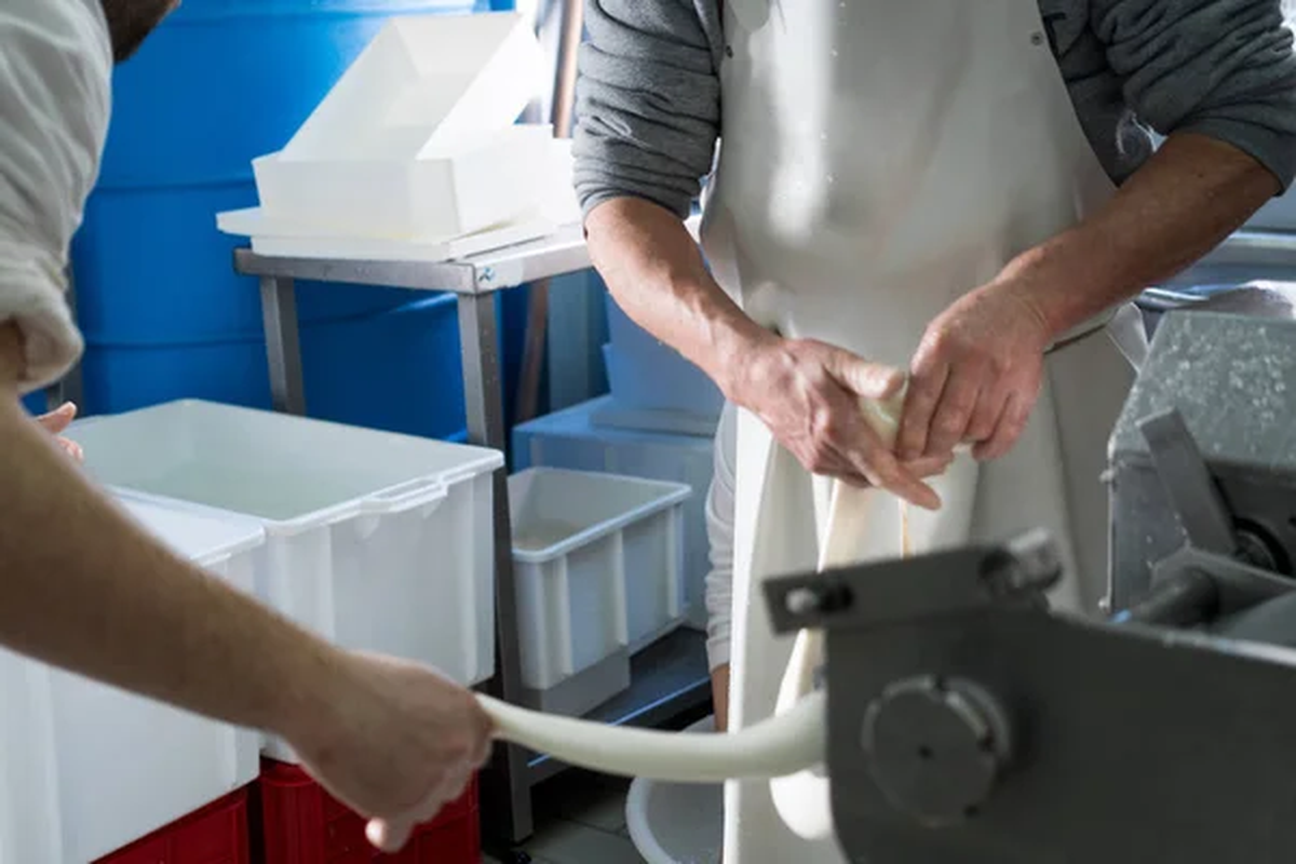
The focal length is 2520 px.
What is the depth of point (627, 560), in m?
4.222
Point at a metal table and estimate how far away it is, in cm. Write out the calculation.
Pixel: (484, 417)
Endpoints: (389, 262), (605, 720)
Apparent span = √((605 - 389)² + (720 - 262)²) = 506 px
Actual span ≈ 82.0 cm
Distance from the camera = focal length · actual span / apparent span = 2520 · 82.0 / 506 = 408.4 cm
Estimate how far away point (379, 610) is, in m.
3.726
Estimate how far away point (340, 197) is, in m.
3.948
